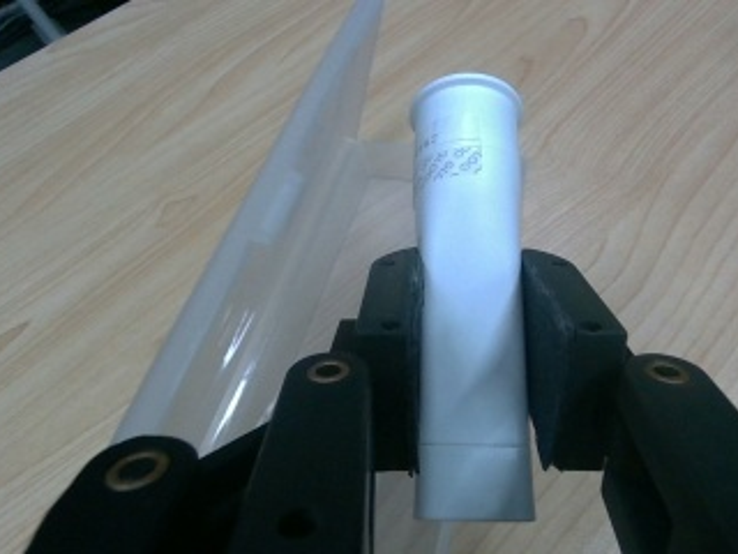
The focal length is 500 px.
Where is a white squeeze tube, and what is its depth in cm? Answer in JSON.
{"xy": [464, 151], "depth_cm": 10.9}
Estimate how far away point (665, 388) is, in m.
0.069
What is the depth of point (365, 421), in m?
0.064
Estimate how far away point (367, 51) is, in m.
0.154
